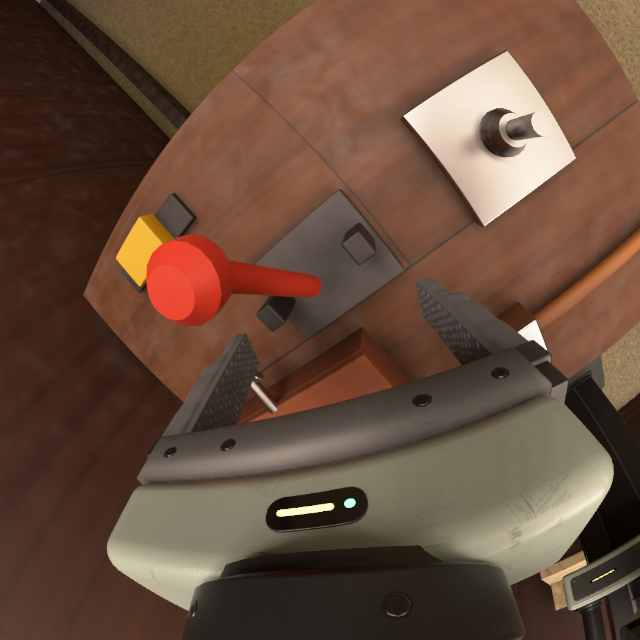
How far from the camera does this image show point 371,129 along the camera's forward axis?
7.96 inches

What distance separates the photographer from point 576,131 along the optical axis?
0.526ft

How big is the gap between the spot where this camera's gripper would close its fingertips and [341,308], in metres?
0.07

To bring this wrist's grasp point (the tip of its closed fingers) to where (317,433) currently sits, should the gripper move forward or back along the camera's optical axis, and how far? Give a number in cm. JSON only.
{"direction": "back", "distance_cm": 11.9}

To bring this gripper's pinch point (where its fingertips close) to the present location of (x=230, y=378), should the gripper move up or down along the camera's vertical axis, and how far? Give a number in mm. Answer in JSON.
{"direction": "down", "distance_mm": 28}

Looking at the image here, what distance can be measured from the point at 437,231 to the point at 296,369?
198 mm

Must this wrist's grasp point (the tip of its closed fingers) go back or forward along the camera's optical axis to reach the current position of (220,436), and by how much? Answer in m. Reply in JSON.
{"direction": "back", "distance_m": 0.110}

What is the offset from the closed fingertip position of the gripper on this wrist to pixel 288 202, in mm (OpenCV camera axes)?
(-36, -102, 54)

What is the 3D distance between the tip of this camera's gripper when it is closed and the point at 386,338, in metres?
0.12

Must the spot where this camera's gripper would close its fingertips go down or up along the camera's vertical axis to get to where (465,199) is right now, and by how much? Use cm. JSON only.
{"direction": "up", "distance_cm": 9.7}

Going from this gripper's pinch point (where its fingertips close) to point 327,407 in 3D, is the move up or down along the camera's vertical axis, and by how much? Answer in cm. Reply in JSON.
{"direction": "down", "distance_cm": 2.0}

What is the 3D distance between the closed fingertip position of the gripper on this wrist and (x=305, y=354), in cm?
12.9

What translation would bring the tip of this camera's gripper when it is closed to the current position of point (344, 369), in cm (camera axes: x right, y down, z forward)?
(1.1, 3.7, 5.1)

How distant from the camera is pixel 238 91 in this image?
0.20 metres

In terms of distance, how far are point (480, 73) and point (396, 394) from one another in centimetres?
24.7

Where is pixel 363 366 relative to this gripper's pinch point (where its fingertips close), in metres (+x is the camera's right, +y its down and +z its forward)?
(0.026, 0.034, 0.047)

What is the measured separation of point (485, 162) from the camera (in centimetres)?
18.5

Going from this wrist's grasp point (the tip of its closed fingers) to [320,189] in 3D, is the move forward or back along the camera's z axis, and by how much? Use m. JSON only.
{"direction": "forward", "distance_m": 0.046}

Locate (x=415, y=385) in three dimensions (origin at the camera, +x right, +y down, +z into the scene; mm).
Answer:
(24, 16, 71)

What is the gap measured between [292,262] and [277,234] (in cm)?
3.2
